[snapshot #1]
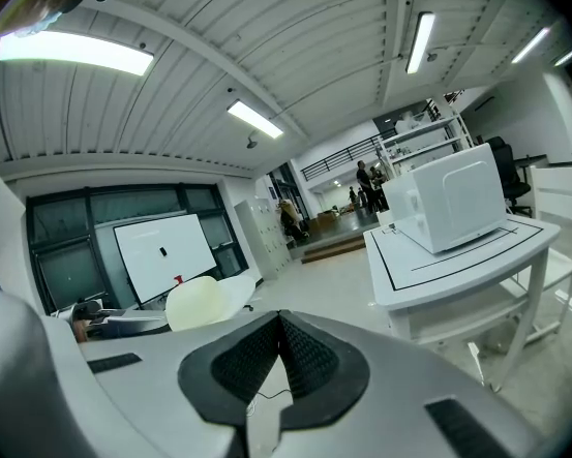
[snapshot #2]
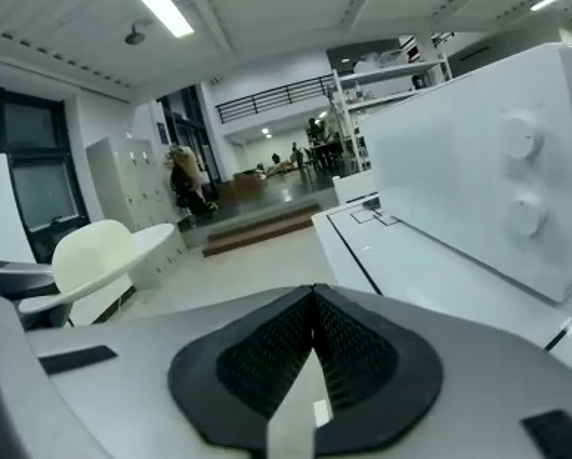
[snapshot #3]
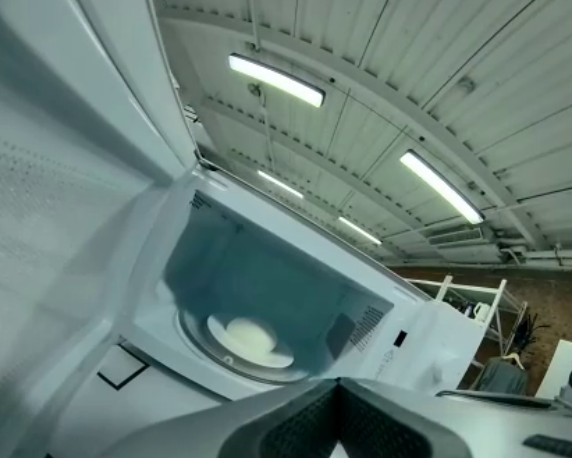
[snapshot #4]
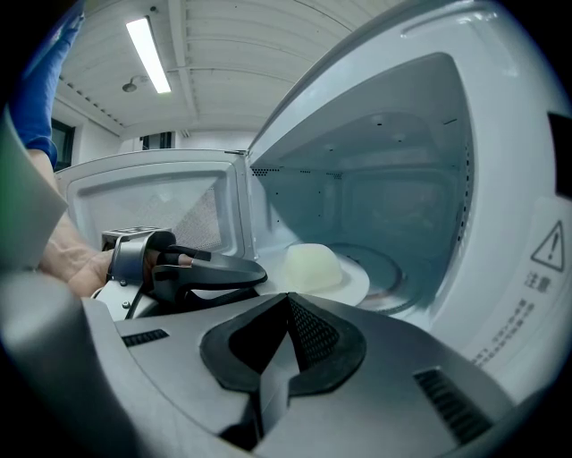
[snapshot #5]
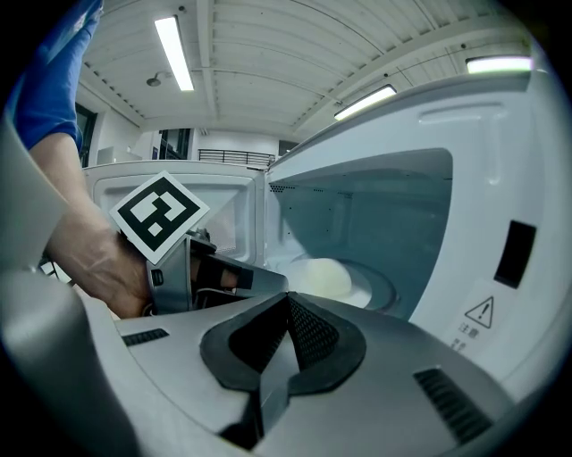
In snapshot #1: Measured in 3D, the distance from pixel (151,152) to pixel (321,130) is 11.8 feet.
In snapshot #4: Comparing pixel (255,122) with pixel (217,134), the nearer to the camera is pixel (255,122).
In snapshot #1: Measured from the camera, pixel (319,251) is 12.2 feet away.
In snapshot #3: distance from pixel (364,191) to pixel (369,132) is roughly 3.9 feet
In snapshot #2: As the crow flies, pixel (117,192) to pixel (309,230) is 7.8 feet.
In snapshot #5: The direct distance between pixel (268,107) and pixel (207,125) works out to 5.0 feet.
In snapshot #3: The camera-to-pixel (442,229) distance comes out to 9.3 feet.
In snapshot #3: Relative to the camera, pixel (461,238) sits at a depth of 7.8 feet.
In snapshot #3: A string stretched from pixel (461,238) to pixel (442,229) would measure 1.6 feet.
